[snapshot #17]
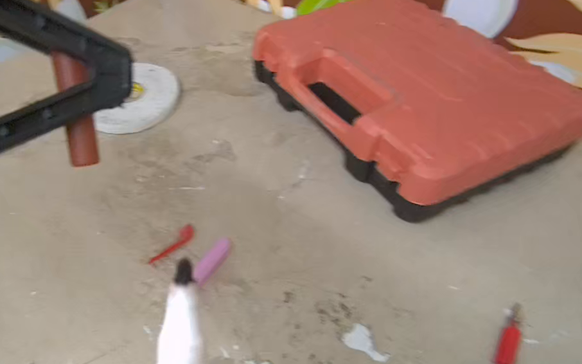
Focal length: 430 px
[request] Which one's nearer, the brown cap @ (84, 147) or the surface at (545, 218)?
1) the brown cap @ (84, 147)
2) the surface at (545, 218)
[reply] 1
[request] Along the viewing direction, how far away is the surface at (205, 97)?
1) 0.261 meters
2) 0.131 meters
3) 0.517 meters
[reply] 3
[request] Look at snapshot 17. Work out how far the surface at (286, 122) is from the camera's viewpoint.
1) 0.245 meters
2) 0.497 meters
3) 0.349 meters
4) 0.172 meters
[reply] 2
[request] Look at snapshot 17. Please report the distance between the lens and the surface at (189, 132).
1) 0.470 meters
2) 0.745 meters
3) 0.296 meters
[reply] 1
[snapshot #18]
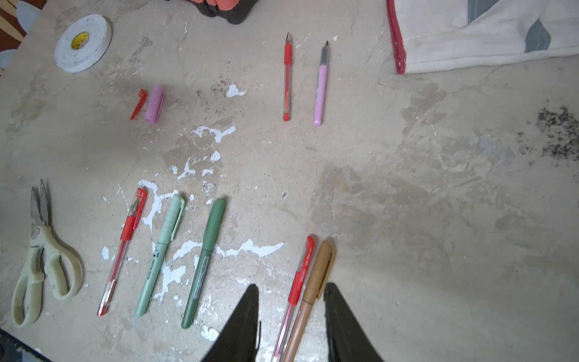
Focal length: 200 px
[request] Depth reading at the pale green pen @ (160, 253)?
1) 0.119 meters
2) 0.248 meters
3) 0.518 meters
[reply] 2
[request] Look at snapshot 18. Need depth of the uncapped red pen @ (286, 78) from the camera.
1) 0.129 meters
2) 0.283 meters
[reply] 2
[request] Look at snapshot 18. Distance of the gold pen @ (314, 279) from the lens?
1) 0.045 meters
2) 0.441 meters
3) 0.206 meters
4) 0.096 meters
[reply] 3
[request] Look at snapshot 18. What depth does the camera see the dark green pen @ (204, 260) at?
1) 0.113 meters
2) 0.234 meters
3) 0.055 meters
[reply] 2
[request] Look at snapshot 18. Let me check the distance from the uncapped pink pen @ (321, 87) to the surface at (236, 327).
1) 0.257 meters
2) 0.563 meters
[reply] 1
